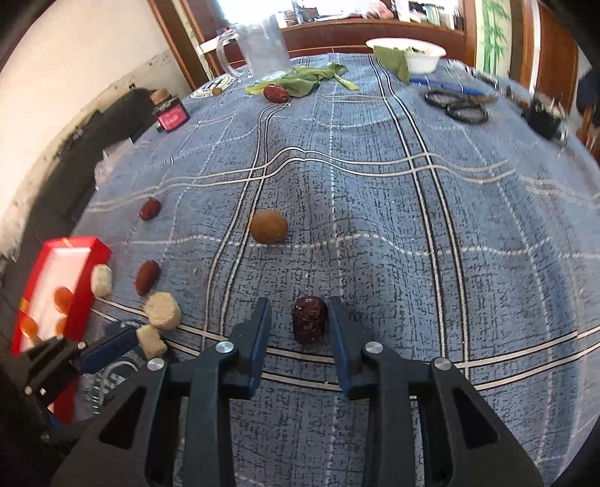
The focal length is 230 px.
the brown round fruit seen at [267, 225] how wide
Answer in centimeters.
2.5
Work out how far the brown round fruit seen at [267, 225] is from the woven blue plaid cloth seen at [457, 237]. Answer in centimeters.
12.7
